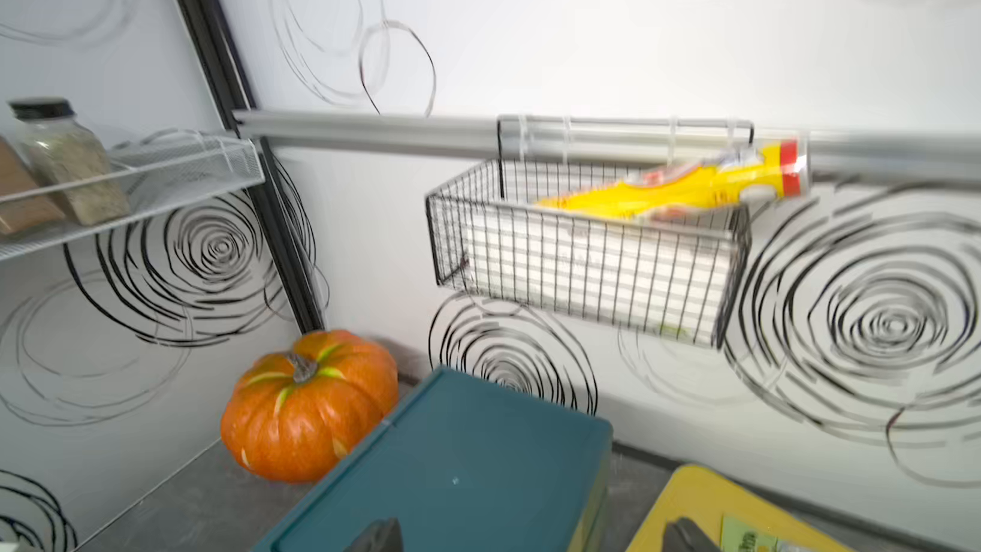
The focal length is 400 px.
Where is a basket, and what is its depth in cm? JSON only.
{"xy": [644, 277], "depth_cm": 30.9}
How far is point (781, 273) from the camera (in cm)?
44.4
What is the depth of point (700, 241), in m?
0.281
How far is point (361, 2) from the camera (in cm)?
51.0
